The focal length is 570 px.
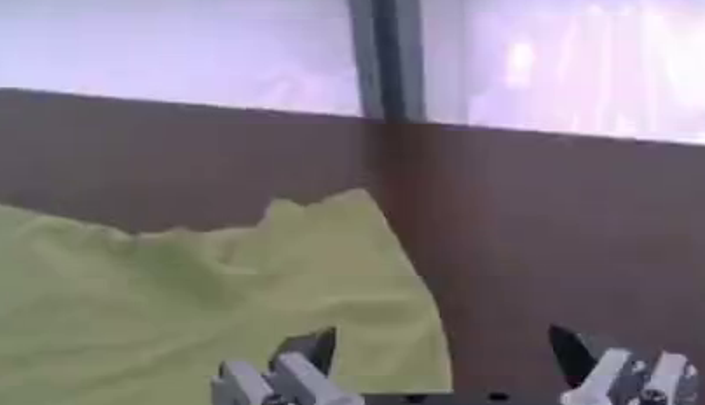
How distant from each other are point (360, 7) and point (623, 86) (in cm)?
35.0

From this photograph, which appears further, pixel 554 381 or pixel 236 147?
pixel 236 147

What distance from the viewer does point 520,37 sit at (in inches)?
26.98

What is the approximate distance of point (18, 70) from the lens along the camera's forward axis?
1028mm

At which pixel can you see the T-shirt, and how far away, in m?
(102, 327), 0.421 m

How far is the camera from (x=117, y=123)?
751 millimetres

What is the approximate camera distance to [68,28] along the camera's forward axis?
37.04 inches

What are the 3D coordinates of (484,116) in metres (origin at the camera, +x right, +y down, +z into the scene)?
(0.182, -0.118, 0.767)

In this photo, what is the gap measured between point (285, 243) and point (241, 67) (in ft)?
1.520

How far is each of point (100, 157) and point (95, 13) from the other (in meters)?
0.355

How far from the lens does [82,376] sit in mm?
384

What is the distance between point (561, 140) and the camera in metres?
0.558

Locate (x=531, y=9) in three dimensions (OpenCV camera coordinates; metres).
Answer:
(0.215, -0.232, 0.663)

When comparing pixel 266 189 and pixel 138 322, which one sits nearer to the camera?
pixel 138 322

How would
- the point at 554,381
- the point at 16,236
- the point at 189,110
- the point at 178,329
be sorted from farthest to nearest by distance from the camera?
the point at 189,110 > the point at 16,236 > the point at 178,329 > the point at 554,381

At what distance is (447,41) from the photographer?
2.392ft

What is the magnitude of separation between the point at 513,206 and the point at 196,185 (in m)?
0.311

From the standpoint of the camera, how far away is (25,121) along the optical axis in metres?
0.796
